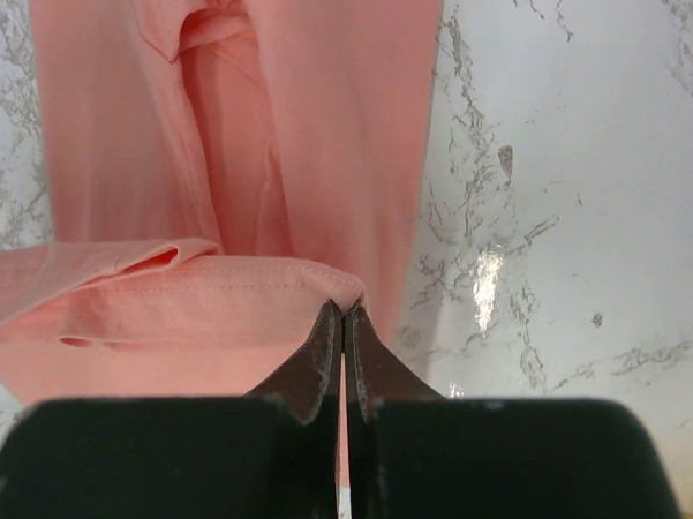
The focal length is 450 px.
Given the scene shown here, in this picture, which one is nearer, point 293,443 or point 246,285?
point 293,443

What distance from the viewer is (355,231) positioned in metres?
0.227

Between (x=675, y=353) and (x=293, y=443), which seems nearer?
(x=293, y=443)

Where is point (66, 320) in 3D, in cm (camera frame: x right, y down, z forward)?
(-10.4, 2.2, 16.7)

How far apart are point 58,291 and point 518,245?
203 millimetres

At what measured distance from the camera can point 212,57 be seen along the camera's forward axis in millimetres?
237

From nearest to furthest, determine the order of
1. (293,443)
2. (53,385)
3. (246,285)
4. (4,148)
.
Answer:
(293,443), (246,285), (53,385), (4,148)

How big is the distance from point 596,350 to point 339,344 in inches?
7.09

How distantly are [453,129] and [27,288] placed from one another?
0.198m

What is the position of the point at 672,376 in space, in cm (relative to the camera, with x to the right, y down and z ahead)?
(16.7, 6.0, 22.7)

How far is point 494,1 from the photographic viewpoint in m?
0.211

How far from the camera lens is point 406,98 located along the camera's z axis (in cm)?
22.6

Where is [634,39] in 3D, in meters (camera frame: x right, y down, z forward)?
(0.133, -0.101, 0.203)

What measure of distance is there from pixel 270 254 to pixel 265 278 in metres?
0.093

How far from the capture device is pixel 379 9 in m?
0.220

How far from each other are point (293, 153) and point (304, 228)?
0.123ft

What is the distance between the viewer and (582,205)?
0.220 metres

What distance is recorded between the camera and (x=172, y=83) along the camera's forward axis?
22.4 centimetres

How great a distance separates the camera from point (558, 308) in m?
0.231

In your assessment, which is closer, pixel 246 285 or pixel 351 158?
pixel 246 285

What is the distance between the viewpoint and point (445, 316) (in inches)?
9.57

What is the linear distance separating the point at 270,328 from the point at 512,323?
0.138 m

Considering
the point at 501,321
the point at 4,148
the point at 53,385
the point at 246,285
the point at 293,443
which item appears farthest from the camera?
the point at 4,148
